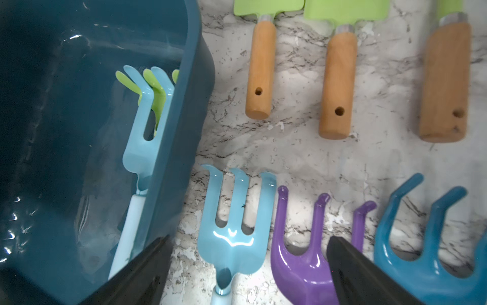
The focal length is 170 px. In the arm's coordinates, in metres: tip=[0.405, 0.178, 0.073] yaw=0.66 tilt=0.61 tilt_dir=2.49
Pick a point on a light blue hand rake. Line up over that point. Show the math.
Light blue hand rake: at (236, 251)
Where the gripper would land: (257, 220)
Error right in the image ≈ -0.020 m
Error up in the image ≈ -0.025 m
Image right, in the arm's axes = (cos(yaw), sin(yaw)) = (cos(0.66), sin(0.66)) = (0.790, 0.613)
Image up, in the arm's axes = (-sin(yaw), cos(yaw)) = (-0.613, 0.790)
Move = error right · image right + error up · image up = -0.020 · (0.790, 0.613) + (-0.025) · (-0.613, 0.790) = (0.000, -0.032) m
Target = tip + move = (0.405, 0.178) + (0.000, -0.032) = (0.405, 0.146) m
Distance to move = √(0.000² + (-0.032)²) = 0.032 m
Already lined up (within 0.02 m)? 0.032 ≥ 0.02, so no
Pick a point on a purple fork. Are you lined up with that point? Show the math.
Purple fork: at (301, 273)
Where the gripper would land: (257, 220)
Error right in the image ≈ 0.037 m
Error up in the image ≈ -0.037 m
Image right, in the arm's axes = (cos(yaw), sin(yaw)) = (cos(0.66), sin(0.66)) = (0.790, 0.613)
Image up, in the arm's axes = (-sin(yaw), cos(yaw)) = (-0.613, 0.790)
Move = error right · image right + error up · image up = 0.037 · (0.790, 0.613) + (-0.037) · (-0.613, 0.790) = (0.052, -0.007) m
Target = tip + move = (0.405, 0.178) + (0.052, -0.007) = (0.457, 0.171) m
Distance to move = √(0.052² + (-0.007)²) = 0.052 m
Lined up (within 0.02 m)? 0.052 ≥ 0.02, so no
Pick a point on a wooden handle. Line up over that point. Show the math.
Wooden handle: at (262, 53)
Where the gripper would land: (257, 220)
Error right in the image ≈ 0.006 m
Error up in the image ≈ 0.136 m
Image right, in the arm's axes = (cos(yaw), sin(yaw)) = (cos(0.66), sin(0.66)) = (0.790, 0.613)
Image up, in the arm's axes = (-sin(yaw), cos(yaw)) = (-0.613, 0.790)
Move = error right · image right + error up · image up = 0.006 · (0.790, 0.613) + 0.136 · (-0.613, 0.790) = (-0.079, 0.111) m
Target = tip + move = (0.405, 0.178) + (-0.079, 0.111) = (0.326, 0.289) m
Distance to move = √((-0.079)² + 0.111²) = 0.136 m
Already lined up (within 0.02 m)? 0.136 ≥ 0.02, so no
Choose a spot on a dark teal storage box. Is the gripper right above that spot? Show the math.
Dark teal storage box: at (68, 109)
Where the gripper would land: (257, 220)
Error right in the image ≈ -0.230 m
Error up in the image ≈ 0.109 m
Image right, in the arm's axes = (cos(yaw), sin(yaw)) = (cos(0.66), sin(0.66)) = (0.790, 0.613)
Image up, in the arm's axes = (-sin(yaw), cos(yaw)) = (-0.613, 0.790)
Move = error right · image right + error up · image up = -0.230 · (0.790, 0.613) + 0.109 · (-0.613, 0.790) = (-0.249, -0.055) m
Target = tip + move = (0.405, 0.178) + (-0.249, -0.055) = (0.156, 0.123) m
Distance to move = √((-0.249)² + (-0.055)²) = 0.255 m
Lined up (within 0.02 m)? 0.255 ≥ 0.02, so no
